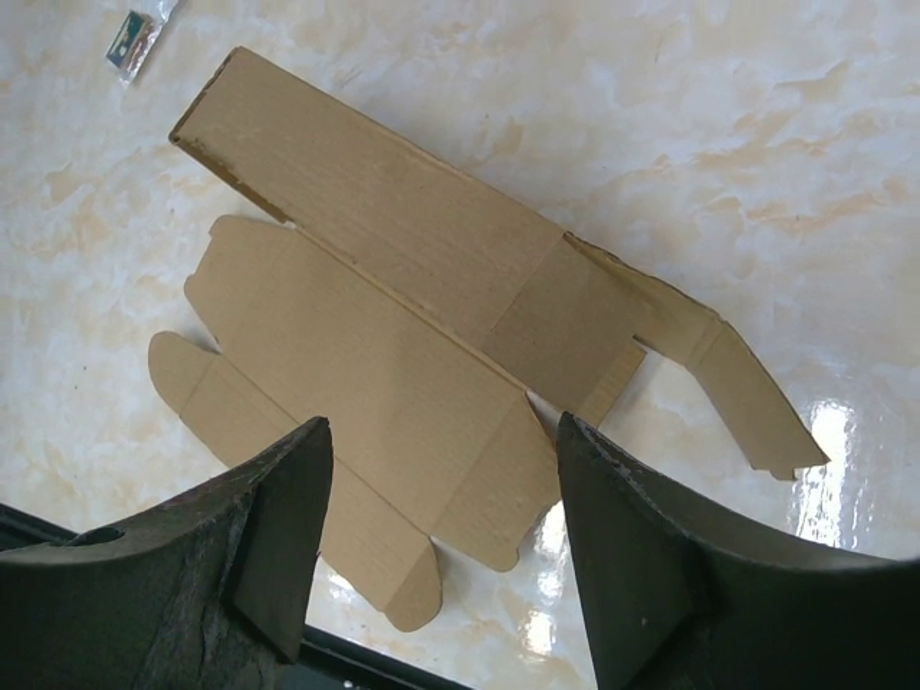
Query: In this wrist-camera shot, is the cardboard @ column 433, row 301 to the right or the left of the small plastic packet?
Result: Right
Query: The small plastic packet is fixed in place. Closer to the camera or farther from it: which way does the cardboard @ column 433, row 301 have to go to reach it?
Result: Farther
Query: Answer down or up: on screen, which way is the small plastic packet from the cardboard @ column 433, row 301?
Result: Up
